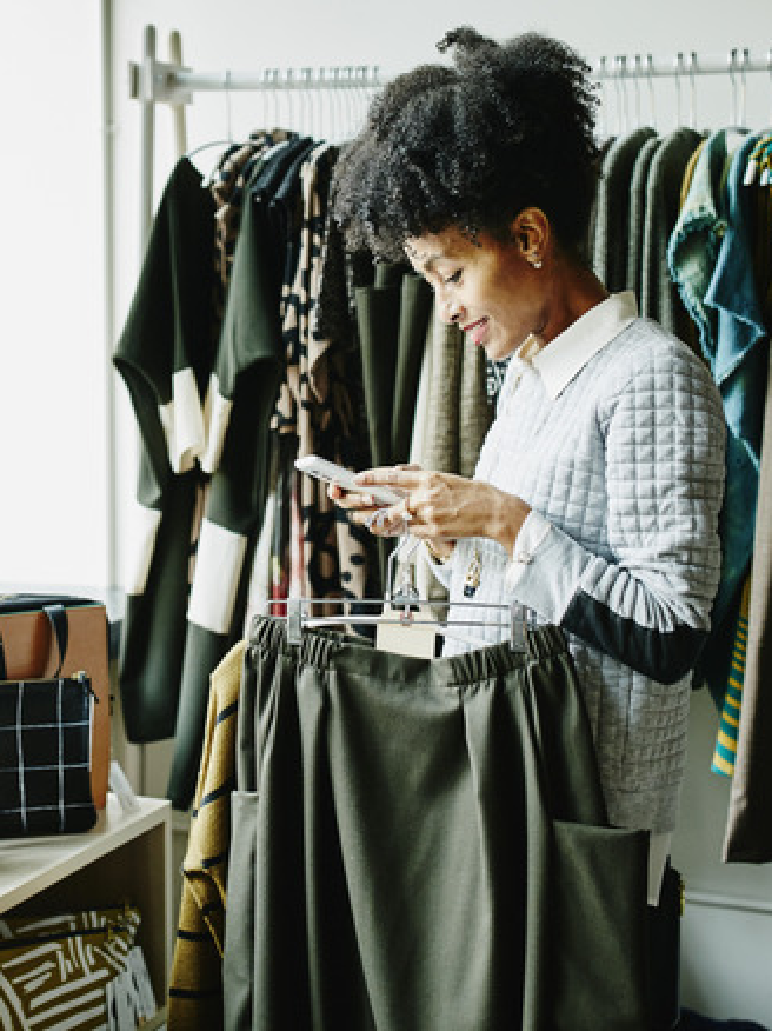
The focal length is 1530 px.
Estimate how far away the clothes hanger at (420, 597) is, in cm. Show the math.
Edges: (260, 613), (545, 627)
Actual size ≈ 29.6 cm
Size in the image = √((545 - 260)² + (627 - 613)²) = 285 px
Depth = focal length × actual size / size in the image = 1530 × 29.6 / 285 = 158.9 cm
